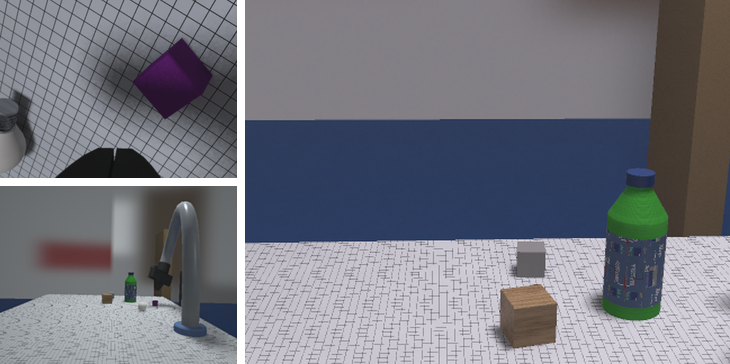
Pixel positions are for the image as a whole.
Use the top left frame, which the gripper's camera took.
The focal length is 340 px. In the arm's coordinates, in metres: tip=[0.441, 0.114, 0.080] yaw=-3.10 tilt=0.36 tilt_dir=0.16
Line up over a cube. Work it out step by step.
Cube: at (173, 79)
Going straight down, the gripper lands at: (159, 105)
Offset right in the image: about 0.007 m
Offset up in the image: about 0.016 m
Image right, in the arm's axes = (cos(yaw), sin(yaw)) = (cos(-3.10), sin(-3.10)) = (-0.999, -0.042)
Image up, in the arm's axes = (-sin(yaw), cos(yaw)) = (0.042, -0.999)
Move = offset right * image right + offset up * image up = 0.007 * (-0.999, -0.042) + 0.016 * (0.042, -0.999) = (-0.006, -0.016) m
Target = tip + move = (0.441, 0.114) + (-0.006, -0.016) = (0.435, 0.098) m
Distance to move = sqrt((-0.006)^2 + (-0.016)^2) = 0.017 m
Lined up already (within 0.02 m)? 0.017 < 0.02, so yes
